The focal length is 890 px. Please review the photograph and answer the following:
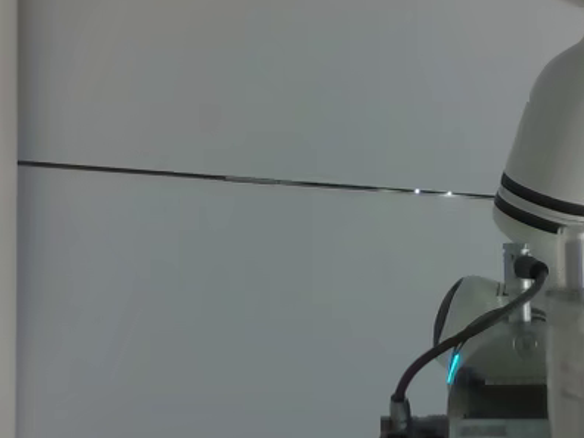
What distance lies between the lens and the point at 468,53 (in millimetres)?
782

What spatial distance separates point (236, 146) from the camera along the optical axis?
2.584ft

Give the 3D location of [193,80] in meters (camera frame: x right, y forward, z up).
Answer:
(-0.083, 0.775, 0.117)

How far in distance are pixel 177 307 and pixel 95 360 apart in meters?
0.09

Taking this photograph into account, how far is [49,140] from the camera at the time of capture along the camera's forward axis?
0.78 metres

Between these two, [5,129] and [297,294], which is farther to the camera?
[297,294]

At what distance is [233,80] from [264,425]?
31.8 cm

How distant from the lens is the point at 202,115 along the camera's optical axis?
78.1 cm

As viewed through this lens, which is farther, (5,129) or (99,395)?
(99,395)

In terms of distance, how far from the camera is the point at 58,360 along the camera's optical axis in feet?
2.66

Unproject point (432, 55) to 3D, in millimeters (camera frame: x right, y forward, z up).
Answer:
(123, 781, 142)

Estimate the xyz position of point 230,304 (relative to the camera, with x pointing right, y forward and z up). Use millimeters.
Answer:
(-56, 812, -78)

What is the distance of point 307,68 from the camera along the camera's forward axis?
0.78 m

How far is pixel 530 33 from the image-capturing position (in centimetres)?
78.1

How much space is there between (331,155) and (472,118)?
130 mm

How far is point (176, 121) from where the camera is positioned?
0.78 metres

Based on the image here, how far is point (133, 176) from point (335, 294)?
207mm

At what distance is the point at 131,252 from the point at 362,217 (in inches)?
8.13

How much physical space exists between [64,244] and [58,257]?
0.043 feet

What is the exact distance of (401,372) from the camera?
830 mm
